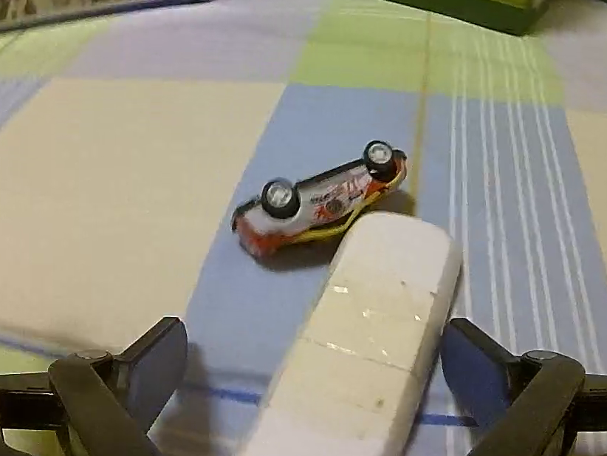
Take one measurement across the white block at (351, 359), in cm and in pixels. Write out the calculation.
Actual size ≈ 3.3 cm
Opposite edges: (298, 334), (421, 393)
Size in pixels = √((421 − 298)² + (393 − 334)²) = 136 px
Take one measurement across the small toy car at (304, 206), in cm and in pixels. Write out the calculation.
Actual size ≈ 6.2 cm
Opposite edges: (236, 233), (406, 168)
Size in pixels = √((406 − 236)² + (233 − 168)²) = 182 px
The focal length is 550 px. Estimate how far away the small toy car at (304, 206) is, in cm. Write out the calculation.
Distance = focal length × actual size ÷ size in pixels = 550 × 6.2 ÷ 182 = 18.7 cm
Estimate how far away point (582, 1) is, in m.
0.388
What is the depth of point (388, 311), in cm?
13.7
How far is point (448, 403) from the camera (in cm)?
13.1
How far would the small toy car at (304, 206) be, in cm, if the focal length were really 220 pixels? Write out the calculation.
Distance = focal length × actual size ÷ size in pixels = 220 × 6.2 ÷ 182 = 7.5 cm
